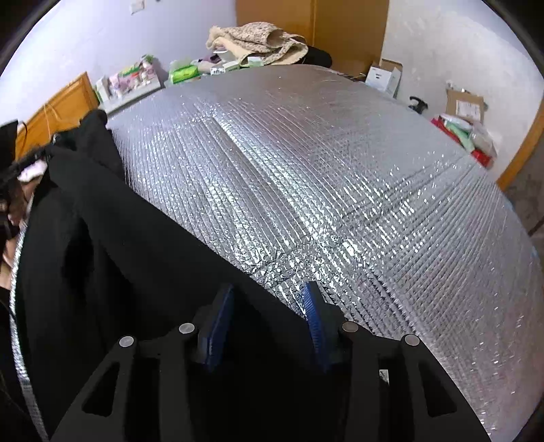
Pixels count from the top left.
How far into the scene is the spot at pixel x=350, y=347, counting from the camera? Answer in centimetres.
6.4 centimetres

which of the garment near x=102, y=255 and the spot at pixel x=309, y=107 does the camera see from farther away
the spot at pixel x=309, y=107

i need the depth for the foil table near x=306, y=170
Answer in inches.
6.8 inches

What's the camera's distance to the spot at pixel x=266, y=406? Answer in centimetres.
8.4 centimetres

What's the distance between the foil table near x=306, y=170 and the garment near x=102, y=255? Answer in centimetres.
17.9 centimetres

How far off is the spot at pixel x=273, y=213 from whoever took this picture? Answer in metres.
0.151 metres

